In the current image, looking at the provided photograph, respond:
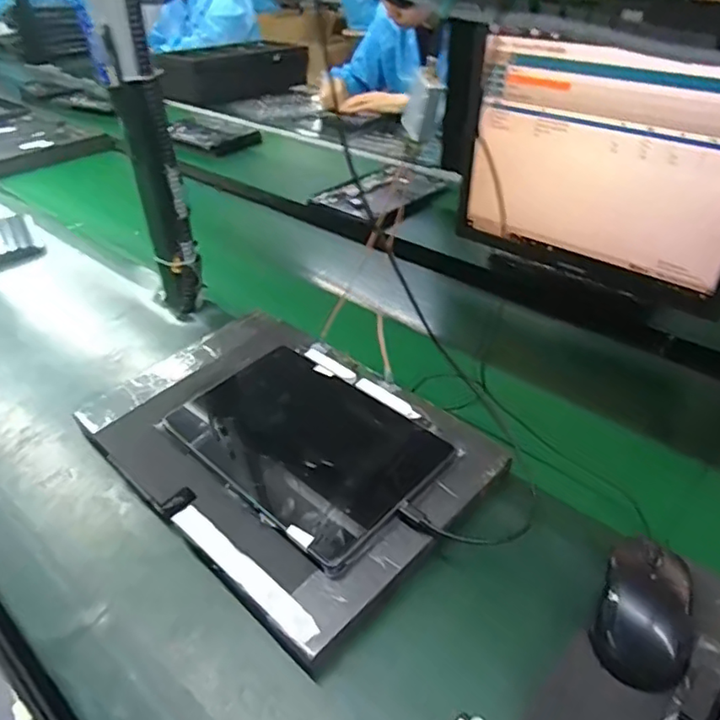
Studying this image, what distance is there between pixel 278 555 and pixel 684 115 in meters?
0.61

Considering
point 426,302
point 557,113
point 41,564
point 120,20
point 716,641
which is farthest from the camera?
point 426,302

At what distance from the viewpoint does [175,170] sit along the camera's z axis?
0.70 meters

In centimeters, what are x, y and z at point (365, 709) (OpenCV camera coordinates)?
(0.4, 24.9, 41.5)

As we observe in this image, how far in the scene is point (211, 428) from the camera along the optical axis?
575 mm

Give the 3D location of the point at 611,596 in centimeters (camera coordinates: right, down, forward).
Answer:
(17.9, 16.8, 41.5)

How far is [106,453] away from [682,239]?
0.67 metres

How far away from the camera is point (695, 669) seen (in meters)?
0.39

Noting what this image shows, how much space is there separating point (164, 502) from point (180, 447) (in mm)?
56

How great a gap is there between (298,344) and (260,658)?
0.35 m

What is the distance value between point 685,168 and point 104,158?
1.26m

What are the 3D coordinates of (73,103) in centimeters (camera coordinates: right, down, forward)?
(-84.2, -75.5, 171.3)

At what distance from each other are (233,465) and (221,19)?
2.01 meters

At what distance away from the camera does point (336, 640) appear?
16.95 inches

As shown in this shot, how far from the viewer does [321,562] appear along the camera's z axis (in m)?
0.46

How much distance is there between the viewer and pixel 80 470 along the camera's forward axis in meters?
0.60

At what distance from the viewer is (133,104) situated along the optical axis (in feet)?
2.10

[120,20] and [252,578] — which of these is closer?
[252,578]

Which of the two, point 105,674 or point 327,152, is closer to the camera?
point 105,674

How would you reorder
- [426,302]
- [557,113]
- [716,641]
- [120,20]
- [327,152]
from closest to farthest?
[716,641] → [120,20] → [557,113] → [426,302] → [327,152]

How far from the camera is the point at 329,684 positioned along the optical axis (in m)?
0.43

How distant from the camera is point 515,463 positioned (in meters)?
0.55

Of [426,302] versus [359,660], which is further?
[426,302]
